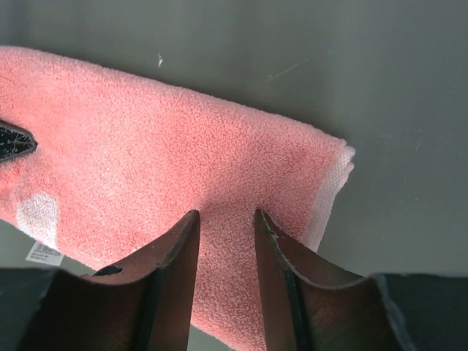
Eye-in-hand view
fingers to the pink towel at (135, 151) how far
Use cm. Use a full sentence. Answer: Right now, the pink towel at (135, 151) is 6.9 centimeters from the gripper tips.
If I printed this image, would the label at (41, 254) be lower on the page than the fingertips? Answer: Yes.
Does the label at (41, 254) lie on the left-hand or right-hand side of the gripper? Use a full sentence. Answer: To grasp the label at (41, 254), the jaws have to slide left.
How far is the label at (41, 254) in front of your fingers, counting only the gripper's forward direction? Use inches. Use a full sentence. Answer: The approach depth from the fingertips to the label at (41, 254) is about 0.6 inches.
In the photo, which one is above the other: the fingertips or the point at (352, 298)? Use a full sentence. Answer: The fingertips appear above the point at (352, 298) in the photo.
